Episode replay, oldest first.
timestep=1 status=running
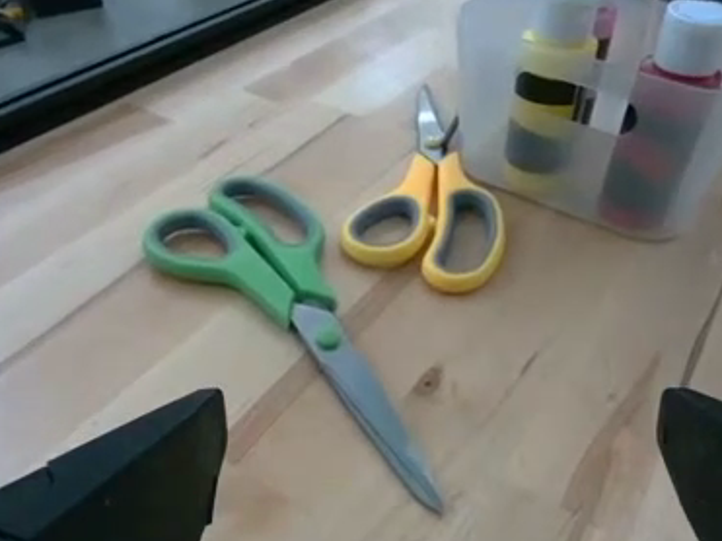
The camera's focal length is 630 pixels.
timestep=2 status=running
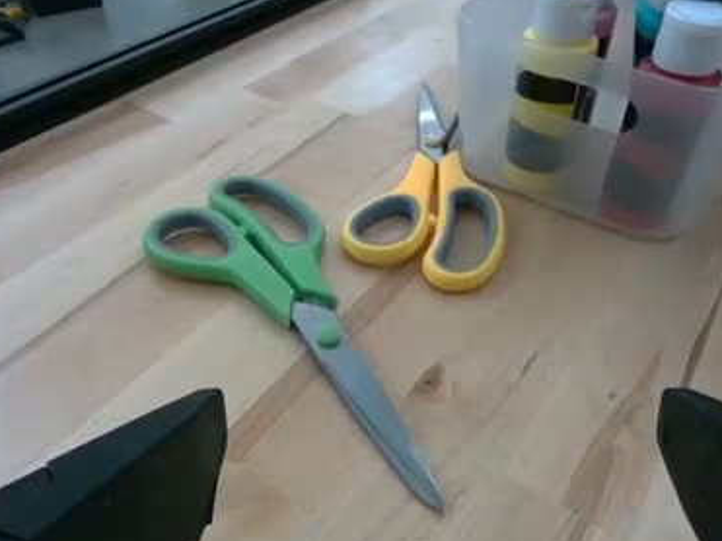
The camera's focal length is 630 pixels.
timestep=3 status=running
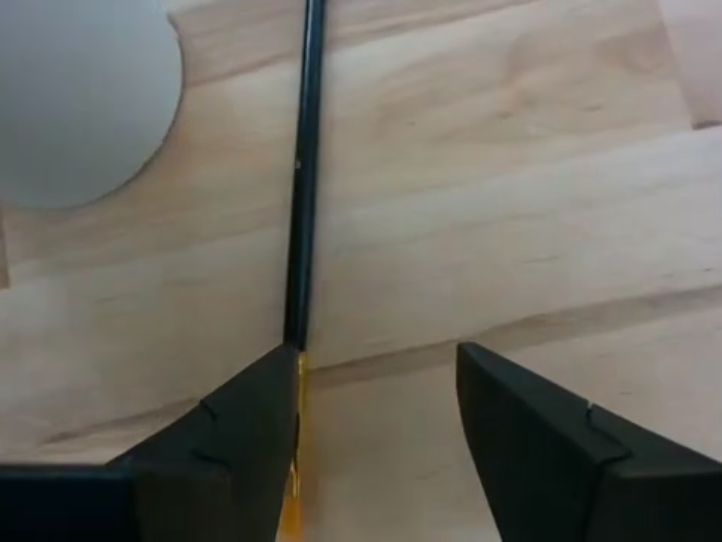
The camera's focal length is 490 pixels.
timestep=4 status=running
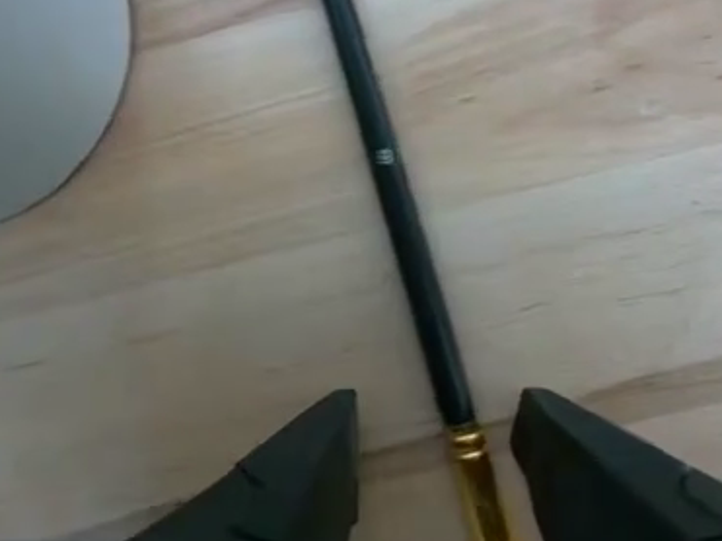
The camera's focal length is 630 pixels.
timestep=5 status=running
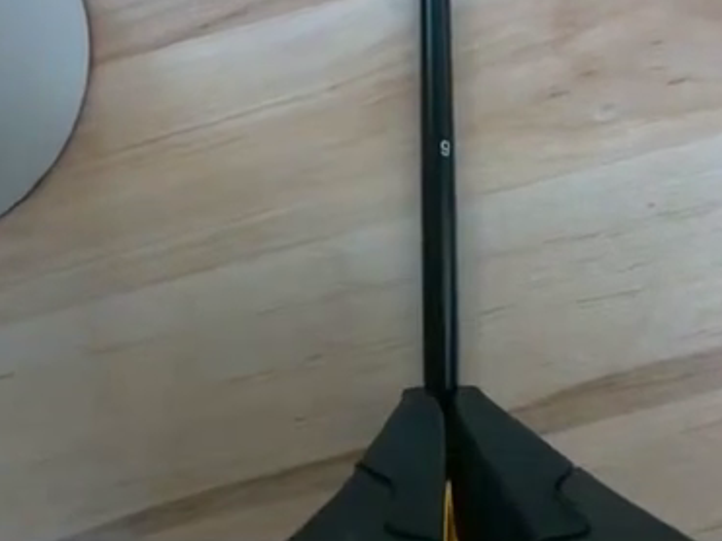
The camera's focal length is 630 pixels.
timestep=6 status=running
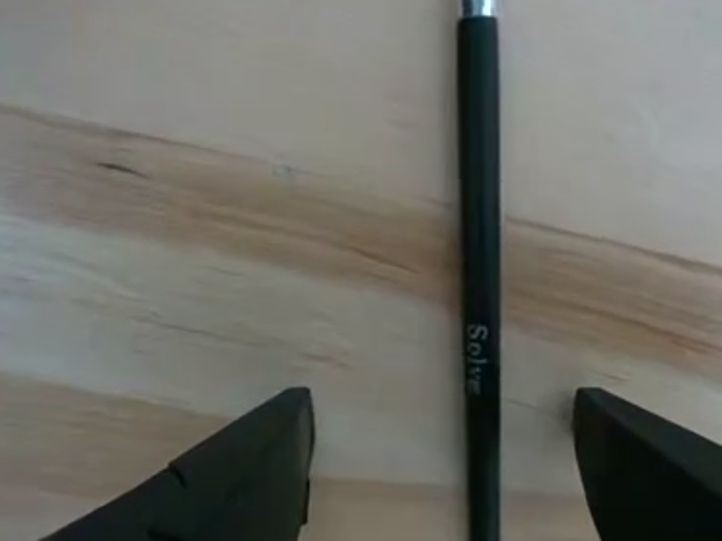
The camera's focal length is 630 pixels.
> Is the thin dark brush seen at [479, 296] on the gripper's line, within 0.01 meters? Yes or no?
No
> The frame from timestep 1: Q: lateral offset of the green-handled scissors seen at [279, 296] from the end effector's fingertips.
Left: 0.057 meters
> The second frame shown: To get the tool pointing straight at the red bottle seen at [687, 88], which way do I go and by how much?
Right: 0.110 meters, up: 0.050 meters
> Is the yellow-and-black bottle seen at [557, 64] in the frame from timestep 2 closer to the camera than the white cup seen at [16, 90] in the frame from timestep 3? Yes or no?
No
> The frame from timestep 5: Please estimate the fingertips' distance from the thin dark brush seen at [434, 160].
0.047 meters
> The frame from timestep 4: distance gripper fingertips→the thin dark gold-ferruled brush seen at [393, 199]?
0.041 meters
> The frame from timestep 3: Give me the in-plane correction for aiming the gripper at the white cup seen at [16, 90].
Left: 0.073 meters, up: 0.057 meters
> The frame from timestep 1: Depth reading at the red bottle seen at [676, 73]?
0.258 meters
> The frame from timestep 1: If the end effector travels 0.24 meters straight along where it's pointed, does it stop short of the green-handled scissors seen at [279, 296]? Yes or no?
No
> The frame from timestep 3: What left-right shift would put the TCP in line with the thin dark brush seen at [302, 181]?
Left: 0.019 meters
